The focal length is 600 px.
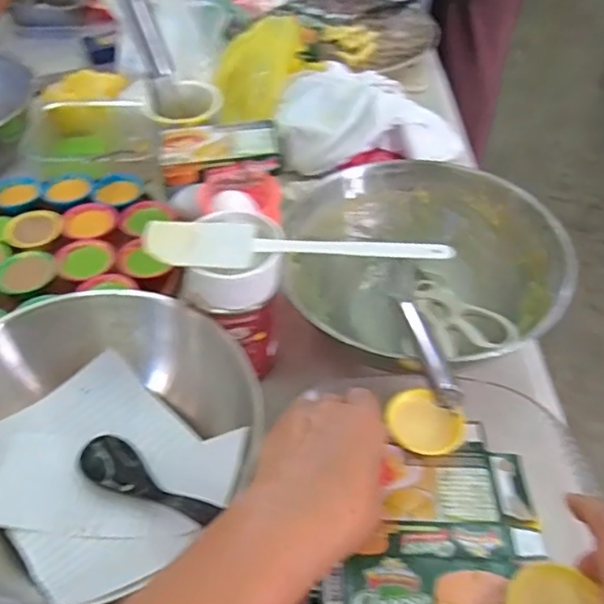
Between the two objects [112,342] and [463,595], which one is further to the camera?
[112,342]

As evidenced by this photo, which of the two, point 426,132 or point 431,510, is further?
point 426,132

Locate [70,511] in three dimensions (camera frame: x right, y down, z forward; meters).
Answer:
(-0.167, 0.152, 0.424)

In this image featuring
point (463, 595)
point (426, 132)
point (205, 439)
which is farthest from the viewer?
point (426, 132)

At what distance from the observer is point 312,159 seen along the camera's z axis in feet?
2.38

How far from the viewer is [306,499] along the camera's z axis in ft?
1.03

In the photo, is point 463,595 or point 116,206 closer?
point 463,595

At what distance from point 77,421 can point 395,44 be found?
0.73m

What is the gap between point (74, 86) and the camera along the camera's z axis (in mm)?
818

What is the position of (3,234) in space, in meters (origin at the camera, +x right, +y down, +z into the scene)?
(-0.317, -0.071, 0.623)

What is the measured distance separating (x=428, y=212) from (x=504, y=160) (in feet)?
4.96

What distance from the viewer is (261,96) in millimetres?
747

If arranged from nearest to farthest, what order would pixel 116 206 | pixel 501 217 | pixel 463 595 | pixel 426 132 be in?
pixel 463 595
pixel 501 217
pixel 116 206
pixel 426 132

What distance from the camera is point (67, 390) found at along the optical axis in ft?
1.62

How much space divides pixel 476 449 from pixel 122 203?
44.2 cm

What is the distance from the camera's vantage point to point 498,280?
597mm

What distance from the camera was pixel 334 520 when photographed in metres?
0.31

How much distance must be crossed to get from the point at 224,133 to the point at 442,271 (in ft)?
0.85

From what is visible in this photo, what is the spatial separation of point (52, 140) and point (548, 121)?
5.275 feet

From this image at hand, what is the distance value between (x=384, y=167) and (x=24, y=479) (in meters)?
0.43

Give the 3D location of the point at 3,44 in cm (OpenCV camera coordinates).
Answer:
(-49.3, -42.4, 97.3)

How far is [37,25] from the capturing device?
1.03 meters

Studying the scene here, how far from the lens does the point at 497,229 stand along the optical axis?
59.9 centimetres
